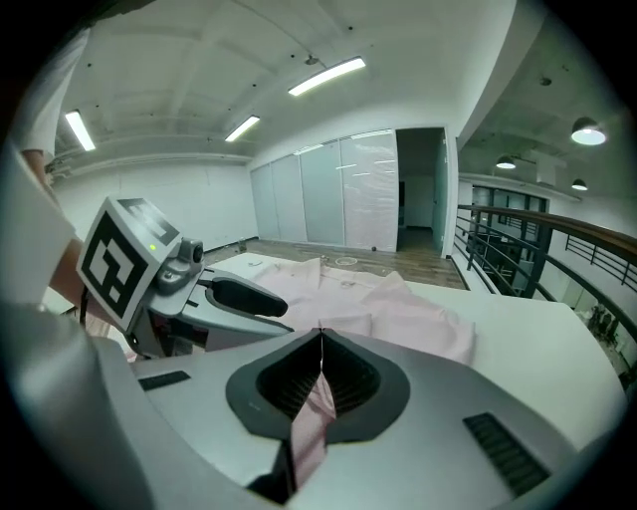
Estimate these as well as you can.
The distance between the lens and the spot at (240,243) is 3.97 meters.
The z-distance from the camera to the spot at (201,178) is 3.40 meters.
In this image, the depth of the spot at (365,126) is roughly 2.40 meters.
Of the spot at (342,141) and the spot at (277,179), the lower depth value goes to the spot at (342,141).
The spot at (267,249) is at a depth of 3.83 meters.
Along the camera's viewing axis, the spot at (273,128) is 3.49 meters out.
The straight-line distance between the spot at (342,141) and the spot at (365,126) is 0.58 meters.
